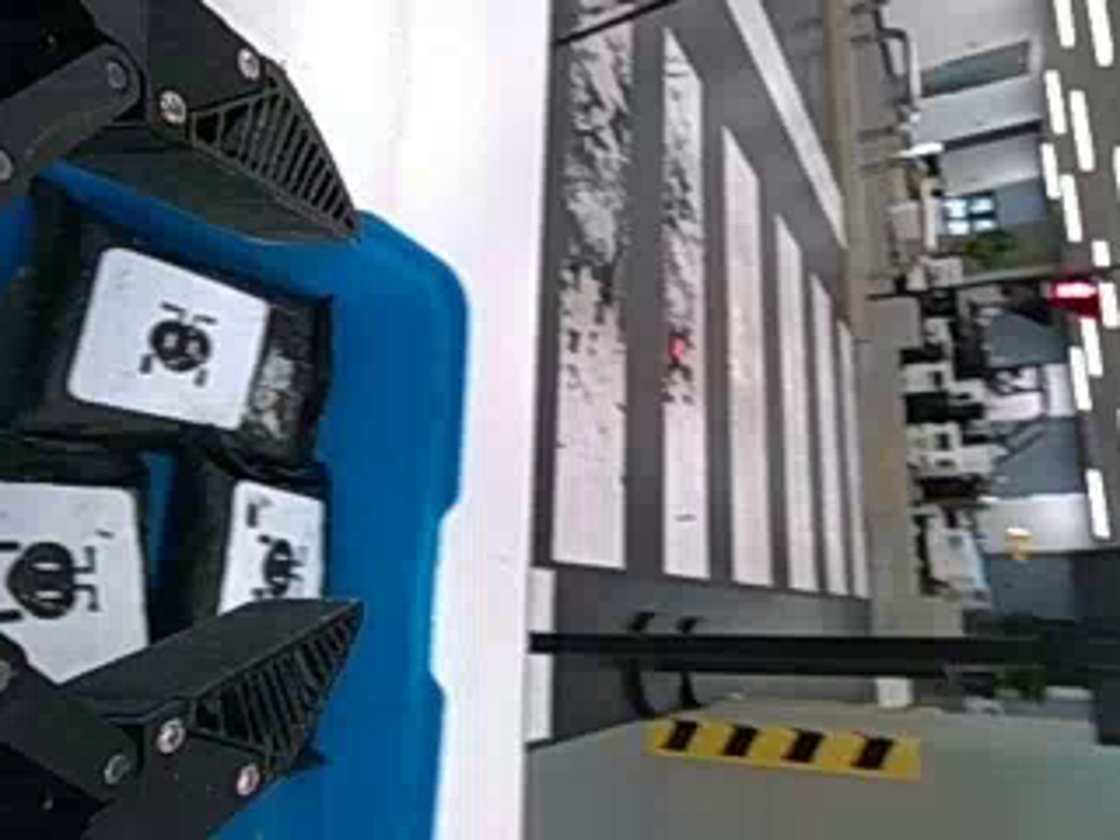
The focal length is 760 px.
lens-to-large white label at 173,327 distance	29 centimeters.
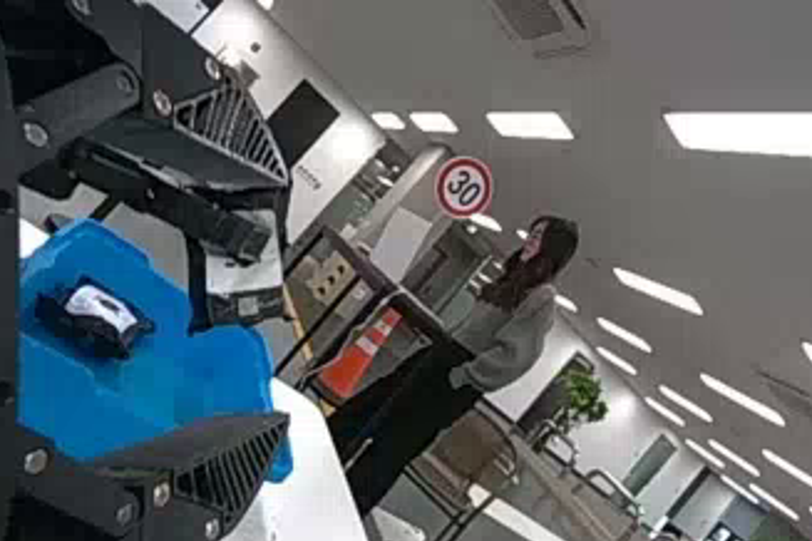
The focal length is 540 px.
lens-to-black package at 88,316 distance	49 centimeters.
